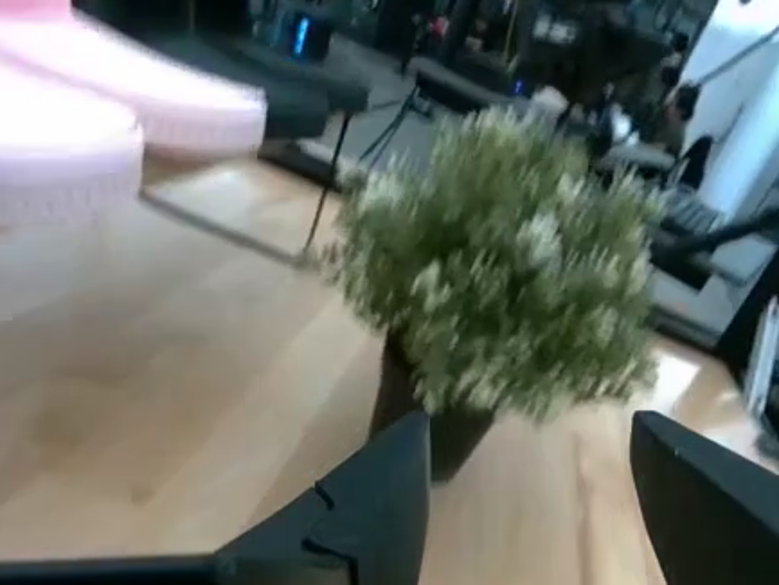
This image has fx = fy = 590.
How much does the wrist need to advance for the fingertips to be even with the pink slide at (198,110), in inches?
Something like 7.2 inches.
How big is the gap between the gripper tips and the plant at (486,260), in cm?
It's 19.6 centimetres.
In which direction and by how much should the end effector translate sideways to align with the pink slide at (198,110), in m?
Roughly 0.137 metres left.
